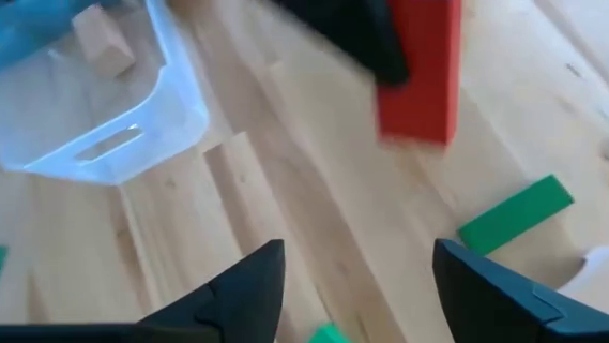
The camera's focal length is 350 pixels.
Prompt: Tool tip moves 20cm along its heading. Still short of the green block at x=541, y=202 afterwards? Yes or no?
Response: no

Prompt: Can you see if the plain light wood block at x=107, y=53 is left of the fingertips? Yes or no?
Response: yes

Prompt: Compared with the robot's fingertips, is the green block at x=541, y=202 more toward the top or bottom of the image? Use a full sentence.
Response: The green block at x=541, y=202 is nearer the top of the image than the robot's fingertips.

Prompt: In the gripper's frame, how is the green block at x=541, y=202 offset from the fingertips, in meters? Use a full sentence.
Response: It's 0.134m to the right, 0.033m down and 0.125m forward in the gripper's frame.

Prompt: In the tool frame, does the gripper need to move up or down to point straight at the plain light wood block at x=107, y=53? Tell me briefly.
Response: Move up.

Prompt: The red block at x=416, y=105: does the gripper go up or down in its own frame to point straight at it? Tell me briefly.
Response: The gripper should go up.

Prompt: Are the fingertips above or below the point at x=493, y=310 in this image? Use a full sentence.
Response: In the image, the fingertips are above the point at x=493, y=310.

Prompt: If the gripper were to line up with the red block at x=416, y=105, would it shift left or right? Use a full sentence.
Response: The lateral correction needed for the red block at x=416, y=105 is to the right.

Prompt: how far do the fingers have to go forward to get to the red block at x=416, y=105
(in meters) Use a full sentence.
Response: The forward distance from the fingertips along the tool axis to the red block at x=416, y=105 is 0.030m.

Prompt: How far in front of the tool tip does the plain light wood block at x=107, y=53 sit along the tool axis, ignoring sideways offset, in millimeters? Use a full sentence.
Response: The forward offset of the plain light wood block at x=107, y=53 from the gripper's fingertips along the tool axis is 262mm.

